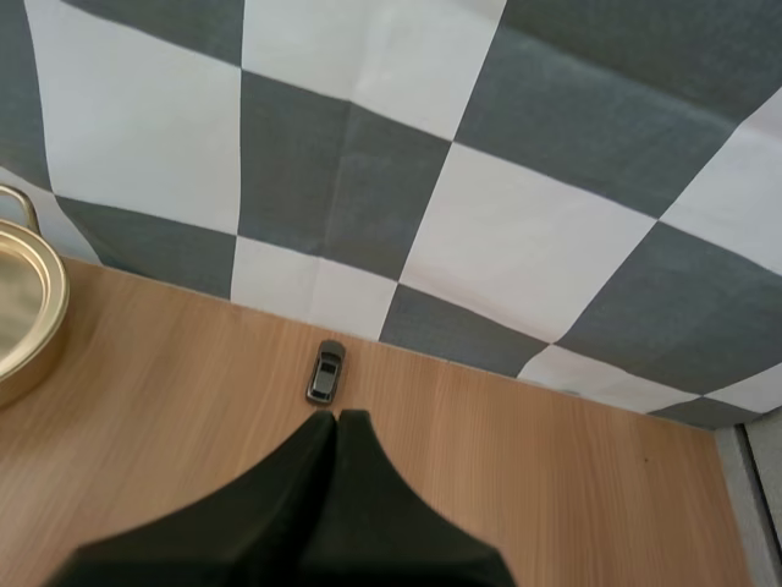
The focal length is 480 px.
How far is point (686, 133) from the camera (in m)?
0.293
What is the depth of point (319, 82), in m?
0.328
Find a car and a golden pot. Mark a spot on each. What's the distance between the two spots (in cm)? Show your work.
Car: pixel (321, 390), depth ≈ 43.4 cm
Golden pot: pixel (33, 278), depth ≈ 38.0 cm
Difference in the image plane ≈ 24.7 cm
Depth difference = 43.4 - 38.0 = 5.4 cm
Total distance = √(difference in the image plane² + depth difference²) = √(24.7² + 5.4²) = 25.3 cm
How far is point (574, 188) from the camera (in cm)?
33.9
